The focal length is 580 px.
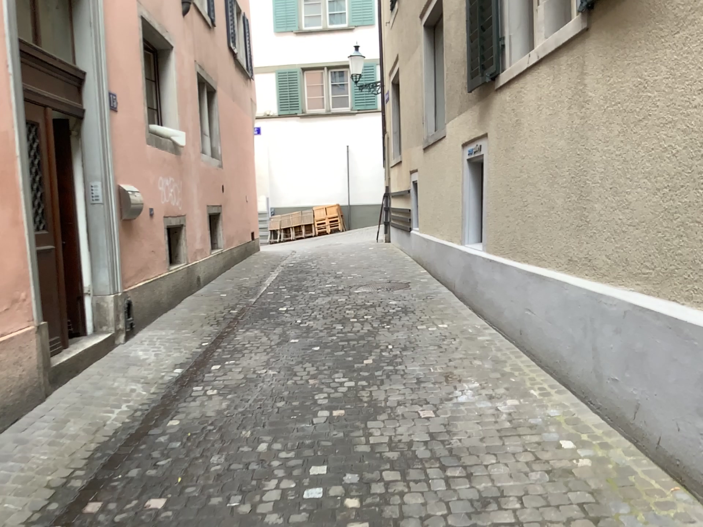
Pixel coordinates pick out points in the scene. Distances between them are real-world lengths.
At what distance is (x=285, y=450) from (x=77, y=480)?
3.55ft

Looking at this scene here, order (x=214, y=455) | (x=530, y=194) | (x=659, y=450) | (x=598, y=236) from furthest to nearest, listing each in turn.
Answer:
(x=530, y=194) → (x=598, y=236) → (x=214, y=455) → (x=659, y=450)

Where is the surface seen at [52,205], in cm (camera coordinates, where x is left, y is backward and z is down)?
(225, -447, -44)

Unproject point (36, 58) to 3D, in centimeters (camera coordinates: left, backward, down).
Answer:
(225, -422, -149)

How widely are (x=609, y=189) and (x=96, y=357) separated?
408 centimetres

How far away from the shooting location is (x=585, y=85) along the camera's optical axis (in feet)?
11.7

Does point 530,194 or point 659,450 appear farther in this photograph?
point 530,194

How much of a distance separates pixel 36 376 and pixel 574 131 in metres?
3.85

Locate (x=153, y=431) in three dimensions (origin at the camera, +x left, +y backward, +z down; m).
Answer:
(1.18, -3.59, 1.03)

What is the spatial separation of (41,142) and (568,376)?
4057mm

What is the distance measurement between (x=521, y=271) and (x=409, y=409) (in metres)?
1.69

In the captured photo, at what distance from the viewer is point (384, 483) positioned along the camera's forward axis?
9.24 ft

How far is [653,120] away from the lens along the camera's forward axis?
2842mm

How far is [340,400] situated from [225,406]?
78 centimetres

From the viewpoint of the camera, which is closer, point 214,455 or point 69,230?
point 214,455

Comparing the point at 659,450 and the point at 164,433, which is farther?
the point at 164,433

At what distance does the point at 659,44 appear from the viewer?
2.78m

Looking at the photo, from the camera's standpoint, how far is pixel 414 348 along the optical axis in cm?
498

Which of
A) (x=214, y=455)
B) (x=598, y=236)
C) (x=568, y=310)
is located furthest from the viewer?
(x=568, y=310)

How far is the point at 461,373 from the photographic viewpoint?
4297mm

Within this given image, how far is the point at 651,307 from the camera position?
2.89 m

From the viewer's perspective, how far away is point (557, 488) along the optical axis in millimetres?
2670

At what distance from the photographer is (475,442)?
319 centimetres
